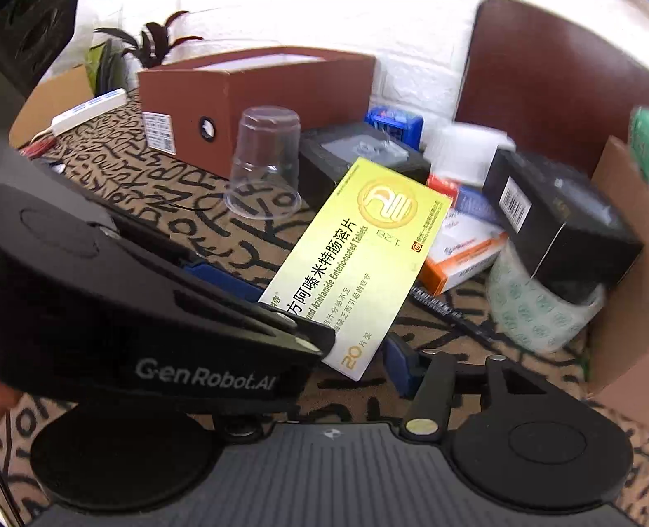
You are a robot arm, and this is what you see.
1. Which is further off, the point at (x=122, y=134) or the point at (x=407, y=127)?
The point at (x=122, y=134) lies farther out.
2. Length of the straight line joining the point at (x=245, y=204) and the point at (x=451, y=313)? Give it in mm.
Looks like 176 mm.
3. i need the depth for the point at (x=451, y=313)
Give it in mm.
Close to 185 mm.
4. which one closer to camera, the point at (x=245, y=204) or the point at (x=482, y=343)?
The closer one is the point at (x=482, y=343).
